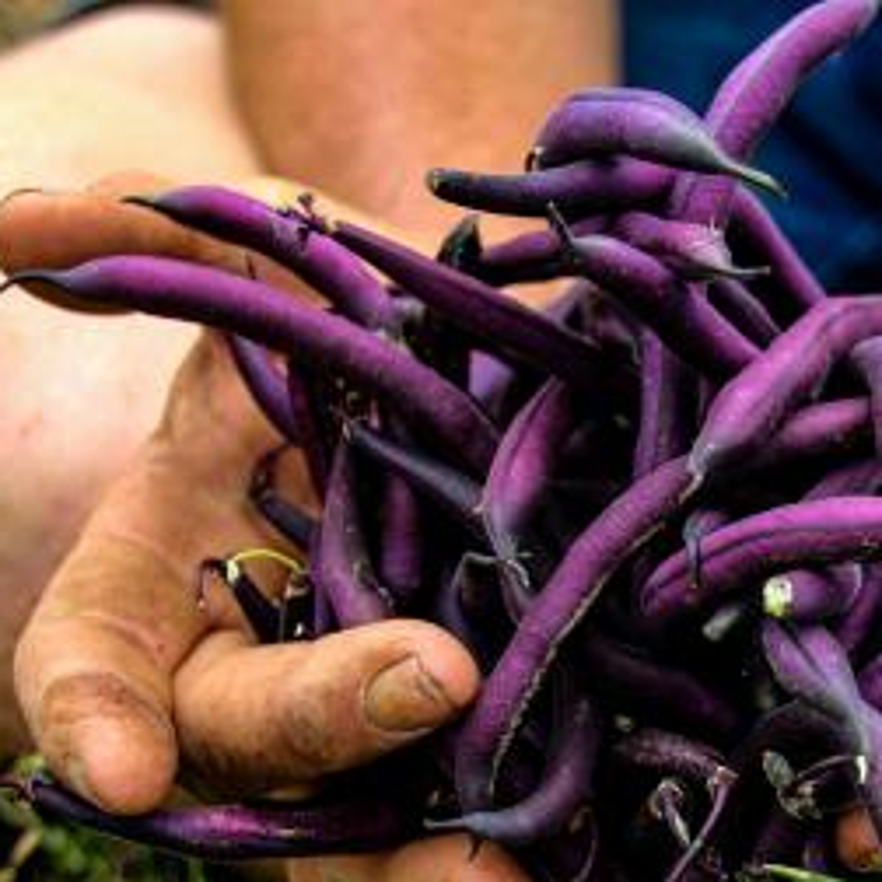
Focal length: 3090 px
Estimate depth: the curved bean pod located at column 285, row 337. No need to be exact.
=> 59 centimeters from the camera.
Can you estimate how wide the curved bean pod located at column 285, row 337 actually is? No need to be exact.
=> It measures about 1 centimeter.
